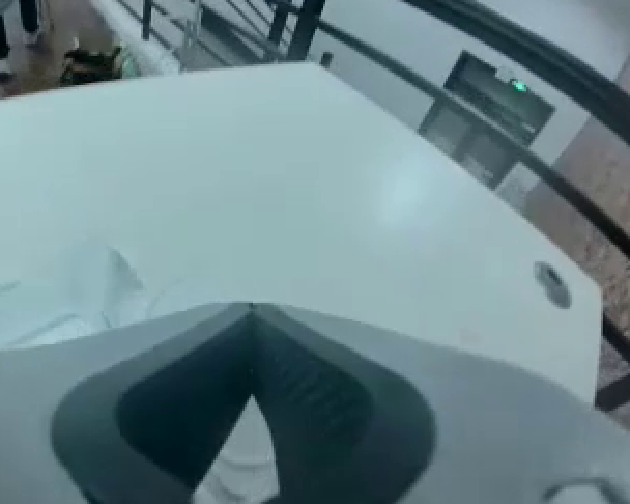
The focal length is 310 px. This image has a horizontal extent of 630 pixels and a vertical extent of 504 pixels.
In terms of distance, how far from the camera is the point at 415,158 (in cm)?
43.6

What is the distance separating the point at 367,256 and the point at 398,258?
3.3 centimetres

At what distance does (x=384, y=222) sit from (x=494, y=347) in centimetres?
15.3

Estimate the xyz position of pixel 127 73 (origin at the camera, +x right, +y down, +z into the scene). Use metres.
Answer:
(-1.009, -0.915, 1.301)

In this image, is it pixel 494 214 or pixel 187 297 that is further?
pixel 494 214

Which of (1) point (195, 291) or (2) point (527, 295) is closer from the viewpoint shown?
(1) point (195, 291)

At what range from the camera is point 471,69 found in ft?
16.610

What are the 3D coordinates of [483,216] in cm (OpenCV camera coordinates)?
(22.4, -3.6, 40.8)

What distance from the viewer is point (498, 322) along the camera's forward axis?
11.81 inches

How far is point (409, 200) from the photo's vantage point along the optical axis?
1.190ft

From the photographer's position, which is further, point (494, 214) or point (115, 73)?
point (115, 73)

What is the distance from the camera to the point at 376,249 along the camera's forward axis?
0.296m

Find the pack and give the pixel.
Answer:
(38,301)

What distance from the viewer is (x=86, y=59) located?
1.149 metres

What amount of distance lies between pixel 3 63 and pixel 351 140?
229.8 centimetres

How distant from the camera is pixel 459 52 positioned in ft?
15.680

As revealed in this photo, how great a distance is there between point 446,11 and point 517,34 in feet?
0.569

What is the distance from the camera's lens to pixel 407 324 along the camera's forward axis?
261 mm
